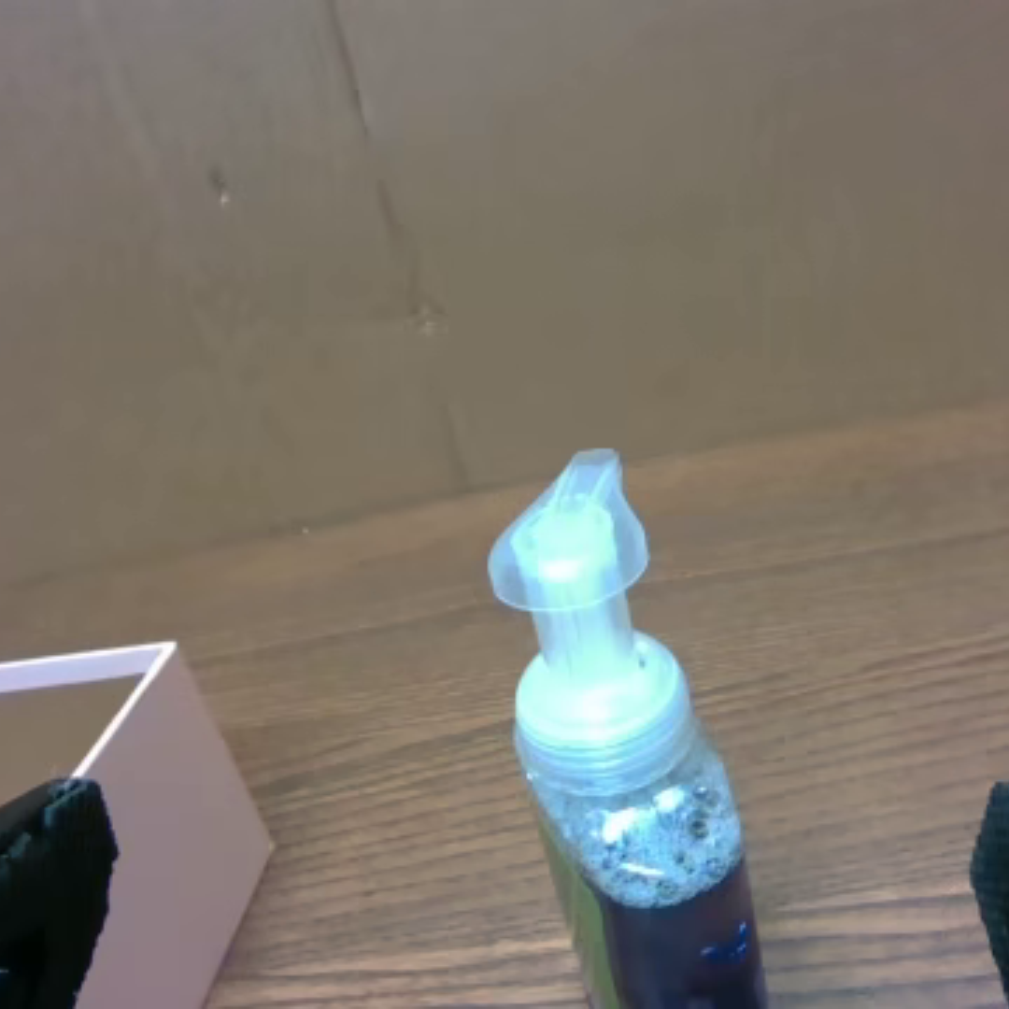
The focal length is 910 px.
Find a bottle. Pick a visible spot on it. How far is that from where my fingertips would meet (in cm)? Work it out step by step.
Where the fingertips would meet: pixel (528, 834), depth ≈ 9.5 cm
Bottle: pixel (620, 800), depth ≈ 19.7 cm
Forward = object depth − fingertip depth = 19.7 − 9.5 = 10.2 cm
Right of the fingertips ≈ 2.0 cm
Down from the fingertips ≈ 3.0 cm
Total distance = √(forward² + right² + down²) = √(10.2² + 2.0² + 3.0²) = 10.8 cm
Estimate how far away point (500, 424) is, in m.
0.621
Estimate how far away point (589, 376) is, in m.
0.603
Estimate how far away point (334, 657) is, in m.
0.488
